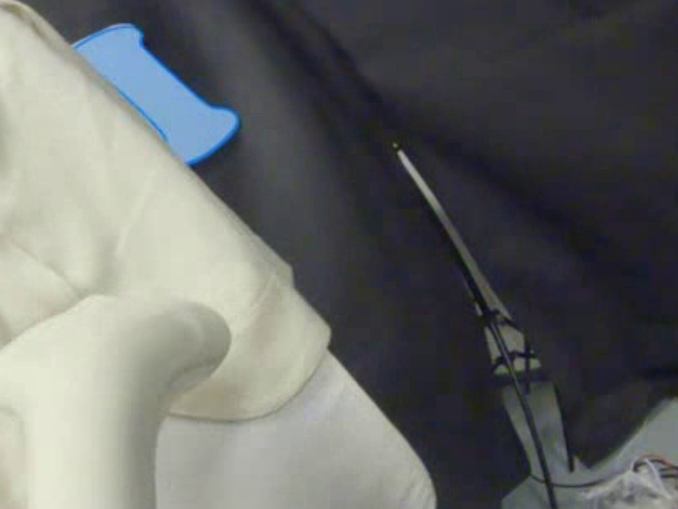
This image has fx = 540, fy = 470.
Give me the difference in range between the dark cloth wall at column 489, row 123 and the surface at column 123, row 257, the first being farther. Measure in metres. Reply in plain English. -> Roughly 0.564 m farther from the camera.
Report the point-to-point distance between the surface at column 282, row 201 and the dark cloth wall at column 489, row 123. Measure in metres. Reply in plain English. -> It comes to 0.396 m.
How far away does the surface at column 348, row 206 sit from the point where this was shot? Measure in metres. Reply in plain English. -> Somewhere near 0.856 m.
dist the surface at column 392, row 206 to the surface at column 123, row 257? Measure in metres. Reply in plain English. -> About 0.673 m apart.
